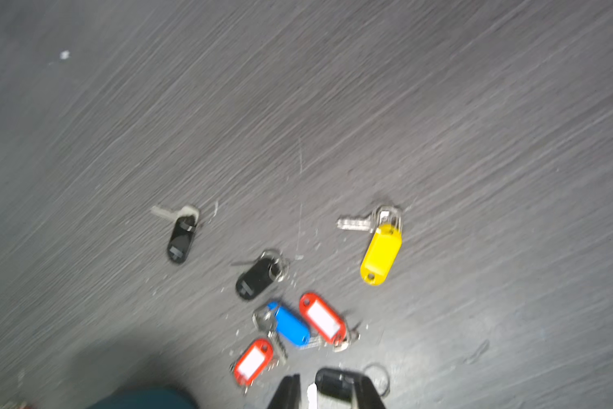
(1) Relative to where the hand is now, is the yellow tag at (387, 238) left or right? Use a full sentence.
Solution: The lateral correction needed for the yellow tag at (387, 238) is to the right.
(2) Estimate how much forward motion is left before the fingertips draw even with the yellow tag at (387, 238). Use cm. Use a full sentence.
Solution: Moving straight along its axis, the tool tip reaches the level of the yellow tag at (387, 238) after 13.2 centimetres.
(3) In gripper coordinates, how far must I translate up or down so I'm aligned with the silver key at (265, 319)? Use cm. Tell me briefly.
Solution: It's 9.3 centimetres down in the gripper's frame.
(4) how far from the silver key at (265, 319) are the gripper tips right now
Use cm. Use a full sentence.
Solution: Distance from the claw tips to the silver key at (265, 319) is estimated at 17.3 centimetres.
